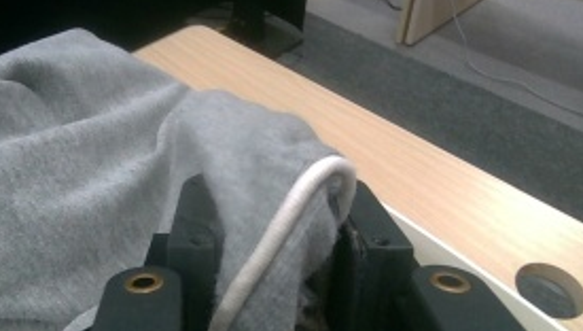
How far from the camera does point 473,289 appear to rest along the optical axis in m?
0.073

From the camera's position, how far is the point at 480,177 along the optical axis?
482 mm

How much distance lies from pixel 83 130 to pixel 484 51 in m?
2.037

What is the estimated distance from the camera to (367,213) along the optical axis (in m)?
0.092

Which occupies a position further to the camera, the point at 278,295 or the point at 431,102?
the point at 431,102

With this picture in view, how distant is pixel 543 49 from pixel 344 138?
5.772ft

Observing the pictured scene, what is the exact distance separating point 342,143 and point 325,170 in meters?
0.427

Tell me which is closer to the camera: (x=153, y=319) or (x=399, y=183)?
(x=153, y=319)

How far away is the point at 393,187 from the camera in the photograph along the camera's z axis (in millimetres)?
468

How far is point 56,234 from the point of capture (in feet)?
0.344

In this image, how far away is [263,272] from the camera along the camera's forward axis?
3.11 inches

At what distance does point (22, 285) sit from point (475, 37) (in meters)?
2.148

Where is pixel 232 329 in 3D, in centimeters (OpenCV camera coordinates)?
(-1.0, 2.8, 7.7)

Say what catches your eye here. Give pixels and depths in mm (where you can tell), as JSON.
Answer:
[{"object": "white cord", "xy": [278, 230]}, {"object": "cloth", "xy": [22, 177], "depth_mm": 105}]

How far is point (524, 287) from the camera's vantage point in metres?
0.403

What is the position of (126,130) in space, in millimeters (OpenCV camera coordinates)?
(-50, -11, 136)

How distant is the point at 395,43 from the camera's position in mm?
1981

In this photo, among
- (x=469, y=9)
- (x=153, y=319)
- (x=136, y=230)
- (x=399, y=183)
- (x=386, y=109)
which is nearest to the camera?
(x=153, y=319)
